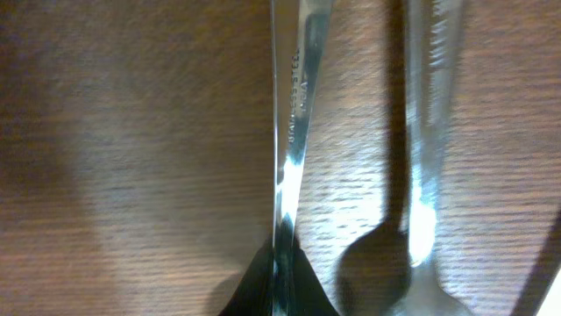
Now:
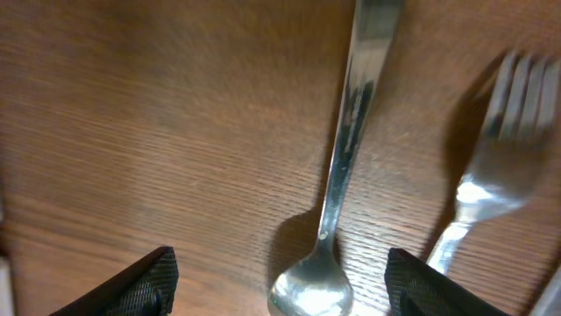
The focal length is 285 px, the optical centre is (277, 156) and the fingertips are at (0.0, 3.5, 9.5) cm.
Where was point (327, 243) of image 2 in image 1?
[423, 270]
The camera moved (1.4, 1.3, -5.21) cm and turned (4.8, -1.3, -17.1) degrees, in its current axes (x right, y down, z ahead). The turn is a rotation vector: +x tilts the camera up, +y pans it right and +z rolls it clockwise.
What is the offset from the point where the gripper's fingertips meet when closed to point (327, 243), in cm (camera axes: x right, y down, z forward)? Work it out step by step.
Match in image 1: (423, 270)
Lens distortion: small
With the camera's turn undone = (423, 270) rotated by (-4.8, 1.3, 17.1) degrees = (392, 342)
Disparity in y = 342 − 243 = 99 px
Pixels from centre = 342 − 156 = 186 px
Depth = (focal length × move down − pixels from centre × move ahead) ÷ disparity = (285 × 1.3 − 186 × (-5.21)) ÷ 99 = (370.5 − (-969.06)) ÷ 99 = 1339.56 ÷ 99 = 13.5 cm
Right of the camera = (x − centre x) × depth ÷ focal length = (327 − 277) × 13.5 ÷ 285 = 2.4 cm
Down from the camera = (y − centre y) × depth ÷ focal length = (243 − 156) × 13.5 ÷ 285 = 4.1 cm
From the fingertips = (right, down, depth) − fingertips = (2.4, 4.1, 13.5) − (0.0, 3.5, 9.5) = (2.4, 0.6, 4.0) cm
Between the fingers? no
